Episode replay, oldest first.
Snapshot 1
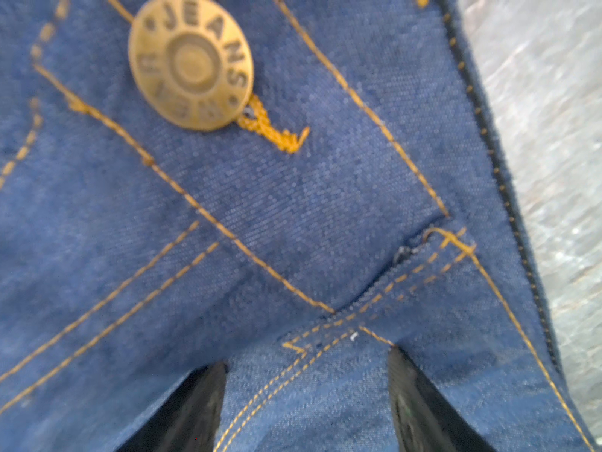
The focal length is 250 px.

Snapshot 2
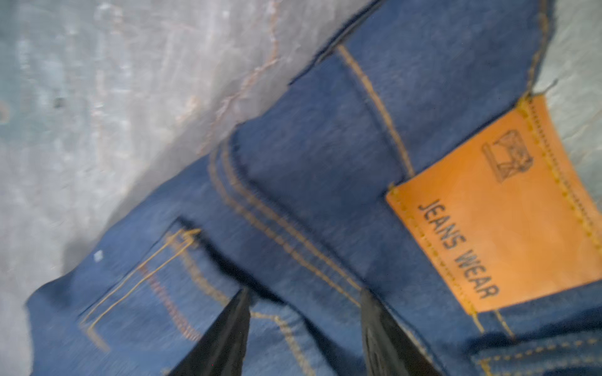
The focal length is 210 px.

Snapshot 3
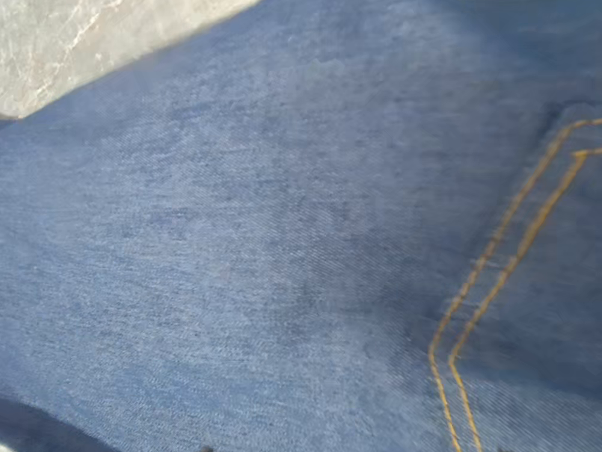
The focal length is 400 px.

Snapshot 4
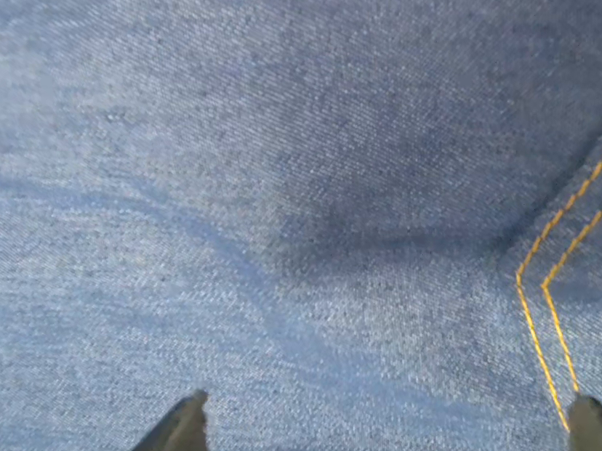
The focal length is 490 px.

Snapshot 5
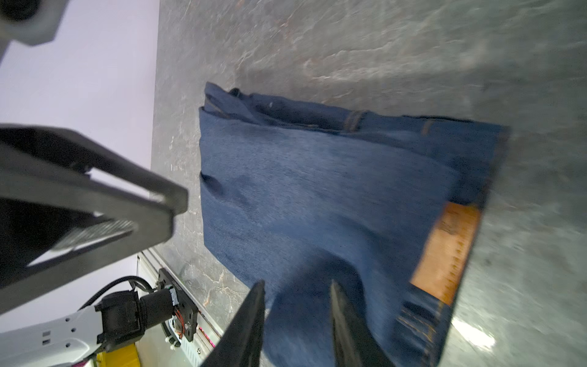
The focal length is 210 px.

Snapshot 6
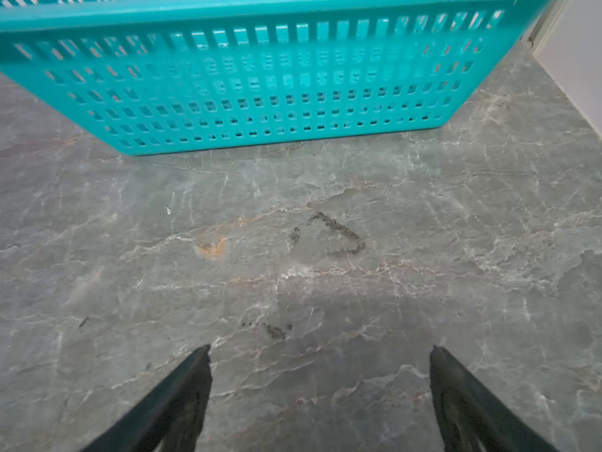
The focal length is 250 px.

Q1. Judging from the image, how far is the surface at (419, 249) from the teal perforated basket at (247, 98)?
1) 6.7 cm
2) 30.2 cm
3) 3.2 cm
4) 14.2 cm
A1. 4

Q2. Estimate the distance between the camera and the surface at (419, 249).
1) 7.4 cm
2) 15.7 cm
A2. 2

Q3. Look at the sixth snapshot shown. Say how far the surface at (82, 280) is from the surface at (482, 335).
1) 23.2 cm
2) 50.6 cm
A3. 1

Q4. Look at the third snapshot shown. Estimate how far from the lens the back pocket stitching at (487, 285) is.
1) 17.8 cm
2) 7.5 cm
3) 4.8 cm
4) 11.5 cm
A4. 4

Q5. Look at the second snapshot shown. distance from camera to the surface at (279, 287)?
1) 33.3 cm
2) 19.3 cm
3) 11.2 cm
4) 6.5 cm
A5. 3

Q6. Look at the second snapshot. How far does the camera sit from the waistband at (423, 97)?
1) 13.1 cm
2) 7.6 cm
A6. 2

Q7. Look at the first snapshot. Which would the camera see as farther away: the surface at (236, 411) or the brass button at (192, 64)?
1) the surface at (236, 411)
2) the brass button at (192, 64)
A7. 1

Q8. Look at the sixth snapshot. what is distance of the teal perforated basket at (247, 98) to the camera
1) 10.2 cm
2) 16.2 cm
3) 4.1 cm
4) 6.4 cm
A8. 2

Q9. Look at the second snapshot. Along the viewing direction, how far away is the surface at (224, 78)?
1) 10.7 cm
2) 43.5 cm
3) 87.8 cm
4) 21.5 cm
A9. 1

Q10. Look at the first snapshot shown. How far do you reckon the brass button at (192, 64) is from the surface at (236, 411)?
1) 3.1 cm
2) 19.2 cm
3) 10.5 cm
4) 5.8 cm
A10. 3

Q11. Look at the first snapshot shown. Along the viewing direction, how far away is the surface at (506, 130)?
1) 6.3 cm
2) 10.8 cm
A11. 1

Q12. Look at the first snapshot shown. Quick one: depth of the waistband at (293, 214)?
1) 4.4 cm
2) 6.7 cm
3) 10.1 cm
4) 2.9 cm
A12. 2

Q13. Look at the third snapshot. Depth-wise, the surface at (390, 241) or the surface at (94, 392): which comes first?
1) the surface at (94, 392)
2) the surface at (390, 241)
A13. 2

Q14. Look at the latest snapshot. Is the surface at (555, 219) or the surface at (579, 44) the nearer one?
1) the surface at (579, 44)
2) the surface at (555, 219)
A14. 2

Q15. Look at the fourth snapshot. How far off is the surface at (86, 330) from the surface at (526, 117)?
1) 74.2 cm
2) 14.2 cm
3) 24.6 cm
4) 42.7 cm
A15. 2

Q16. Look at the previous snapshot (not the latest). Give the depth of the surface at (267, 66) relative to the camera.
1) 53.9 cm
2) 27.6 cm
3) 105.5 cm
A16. 2

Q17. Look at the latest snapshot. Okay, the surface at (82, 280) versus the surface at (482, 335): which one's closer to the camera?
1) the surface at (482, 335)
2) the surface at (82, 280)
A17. 1

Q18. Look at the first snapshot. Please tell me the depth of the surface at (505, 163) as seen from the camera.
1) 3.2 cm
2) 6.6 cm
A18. 2

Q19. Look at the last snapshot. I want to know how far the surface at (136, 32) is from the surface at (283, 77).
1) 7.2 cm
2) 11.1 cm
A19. 1

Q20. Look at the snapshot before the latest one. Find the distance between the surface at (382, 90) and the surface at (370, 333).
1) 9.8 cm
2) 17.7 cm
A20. 2

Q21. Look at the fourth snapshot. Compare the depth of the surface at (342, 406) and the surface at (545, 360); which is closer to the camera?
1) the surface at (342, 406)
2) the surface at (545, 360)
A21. 2

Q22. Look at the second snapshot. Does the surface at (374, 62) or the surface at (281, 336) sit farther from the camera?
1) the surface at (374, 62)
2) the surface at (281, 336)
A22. 2

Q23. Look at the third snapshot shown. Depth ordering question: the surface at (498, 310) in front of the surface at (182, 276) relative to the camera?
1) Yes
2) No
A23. 1

